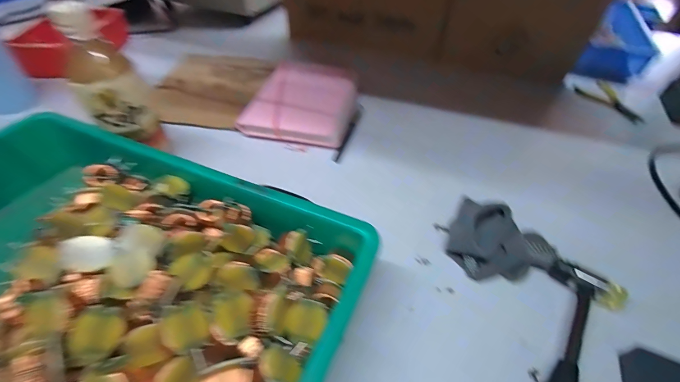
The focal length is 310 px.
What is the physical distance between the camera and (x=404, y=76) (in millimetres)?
694

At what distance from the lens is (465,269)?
31.7 centimetres

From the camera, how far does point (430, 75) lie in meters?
0.682

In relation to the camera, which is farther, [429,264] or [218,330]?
[429,264]

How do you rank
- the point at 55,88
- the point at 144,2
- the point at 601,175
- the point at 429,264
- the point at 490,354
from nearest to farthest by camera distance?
the point at 490,354
the point at 429,264
the point at 601,175
the point at 55,88
the point at 144,2

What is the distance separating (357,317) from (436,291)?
0.082m

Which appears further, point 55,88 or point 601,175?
point 55,88

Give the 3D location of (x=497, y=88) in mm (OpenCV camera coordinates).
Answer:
(325, -213, 640)

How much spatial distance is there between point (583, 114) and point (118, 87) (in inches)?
27.86

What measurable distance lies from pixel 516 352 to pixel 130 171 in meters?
0.419

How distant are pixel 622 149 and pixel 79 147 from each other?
78.5 centimetres

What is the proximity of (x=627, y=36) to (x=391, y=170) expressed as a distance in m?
0.556

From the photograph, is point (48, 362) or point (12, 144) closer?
point (48, 362)

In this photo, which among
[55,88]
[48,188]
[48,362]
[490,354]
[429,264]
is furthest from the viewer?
[55,88]

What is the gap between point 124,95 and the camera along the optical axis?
344 mm

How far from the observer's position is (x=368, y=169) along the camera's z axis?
1.457 ft

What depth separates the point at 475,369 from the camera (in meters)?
0.264

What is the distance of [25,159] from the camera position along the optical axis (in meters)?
0.361

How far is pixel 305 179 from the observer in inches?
17.27

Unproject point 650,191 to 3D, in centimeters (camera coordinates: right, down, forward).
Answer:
(43.0, 0.1, 42.9)

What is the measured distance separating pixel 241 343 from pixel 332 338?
6.5 cm

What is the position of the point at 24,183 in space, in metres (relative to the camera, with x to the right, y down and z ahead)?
(-0.372, -0.009, 0.365)

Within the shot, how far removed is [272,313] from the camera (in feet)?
0.668
